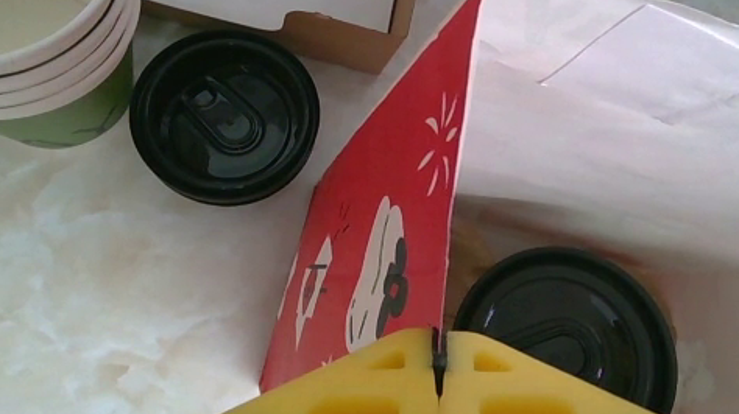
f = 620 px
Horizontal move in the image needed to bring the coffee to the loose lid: left.
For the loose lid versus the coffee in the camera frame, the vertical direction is up.
